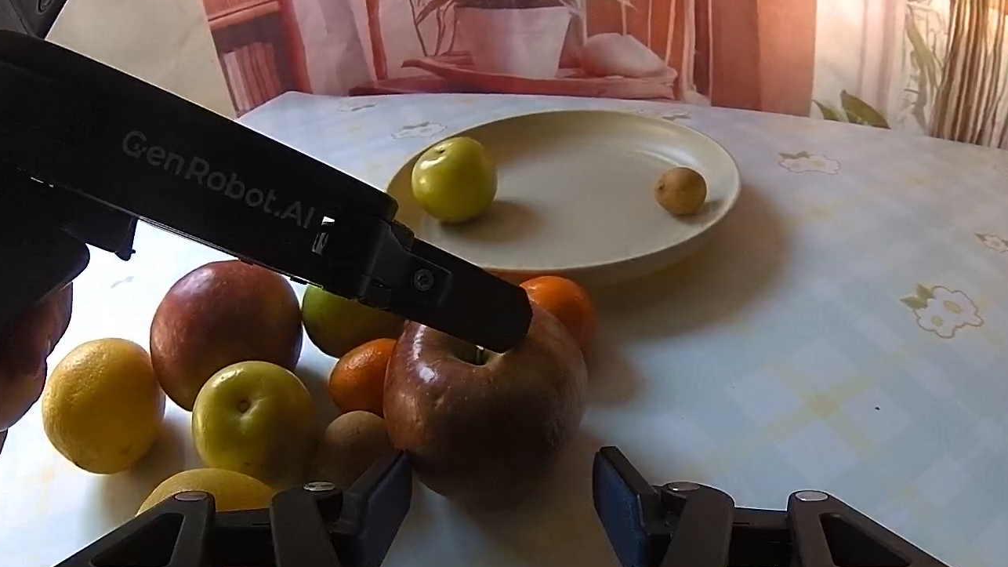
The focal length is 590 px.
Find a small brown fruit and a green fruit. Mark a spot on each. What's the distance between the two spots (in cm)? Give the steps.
Small brown fruit: at (679, 190), depth ~ 28.9 cm
Green fruit: at (452, 176), depth ~ 30.1 cm
Gap in the image plane ~ 11.8 cm
Depth gap = 30.1 - 28.9 = 1.2 cm
Total distance = sqrt(gap in the image plane**2 + depth gap**2) = sqrt(11.8**2 + 1.2**2) = 11.9 cm
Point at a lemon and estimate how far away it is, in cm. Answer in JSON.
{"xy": [104, 402], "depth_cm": 19.3}
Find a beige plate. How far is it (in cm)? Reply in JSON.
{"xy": [574, 211], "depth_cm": 31.8}
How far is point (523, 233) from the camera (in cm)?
30.7
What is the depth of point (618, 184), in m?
0.333
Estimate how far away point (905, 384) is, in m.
0.193
